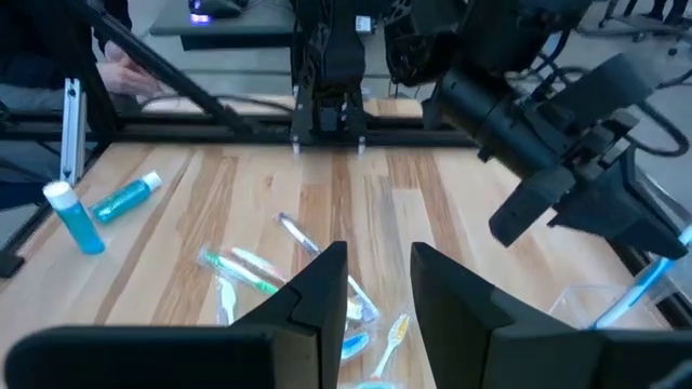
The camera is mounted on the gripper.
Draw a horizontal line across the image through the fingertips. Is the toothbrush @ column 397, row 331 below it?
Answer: Yes.
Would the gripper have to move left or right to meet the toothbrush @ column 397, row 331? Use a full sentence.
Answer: From the hand's current position, the toothbrush @ column 397, row 331 is to the right.
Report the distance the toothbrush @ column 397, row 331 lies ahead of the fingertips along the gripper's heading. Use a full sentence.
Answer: The approach-axis offset between the TCP and the toothbrush @ column 397, row 331 is 18.4 cm.
